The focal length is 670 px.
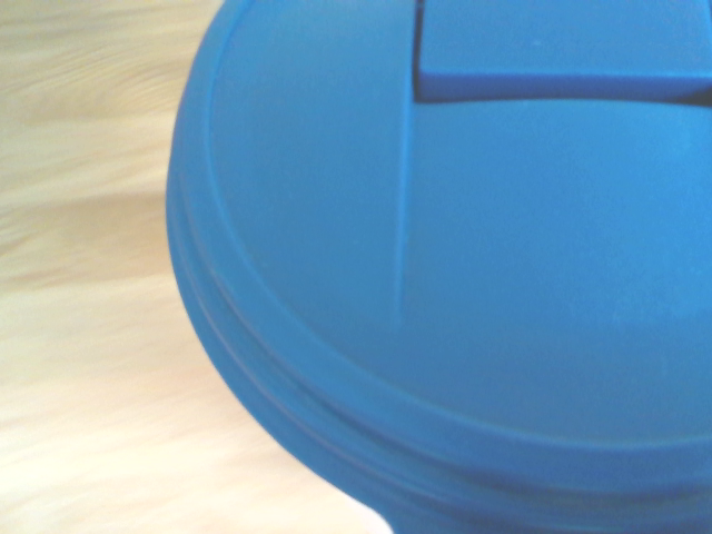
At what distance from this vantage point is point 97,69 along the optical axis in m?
0.401

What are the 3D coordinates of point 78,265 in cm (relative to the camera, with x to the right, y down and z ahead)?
(-14.8, 0.2, 36.1)

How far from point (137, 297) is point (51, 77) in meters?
0.146

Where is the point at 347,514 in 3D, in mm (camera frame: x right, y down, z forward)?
(-5, 123, 329)

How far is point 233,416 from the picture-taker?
342 millimetres

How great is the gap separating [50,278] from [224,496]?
0.146m

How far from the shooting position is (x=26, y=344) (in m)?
0.347

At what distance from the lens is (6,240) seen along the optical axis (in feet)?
1.192

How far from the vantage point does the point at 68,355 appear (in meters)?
0.346

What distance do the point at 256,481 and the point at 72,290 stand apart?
13.8 centimetres

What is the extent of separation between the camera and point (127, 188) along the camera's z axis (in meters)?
0.378

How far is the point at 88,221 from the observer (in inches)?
14.57

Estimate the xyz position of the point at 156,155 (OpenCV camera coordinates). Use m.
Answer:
(-0.115, -0.060, 0.386)

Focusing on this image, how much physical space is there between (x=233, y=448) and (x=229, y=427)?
0.010 meters

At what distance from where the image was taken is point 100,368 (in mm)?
345

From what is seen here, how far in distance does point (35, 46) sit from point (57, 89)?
0.110 ft

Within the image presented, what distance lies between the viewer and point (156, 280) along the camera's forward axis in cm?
36.1

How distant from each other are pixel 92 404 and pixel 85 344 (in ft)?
0.102
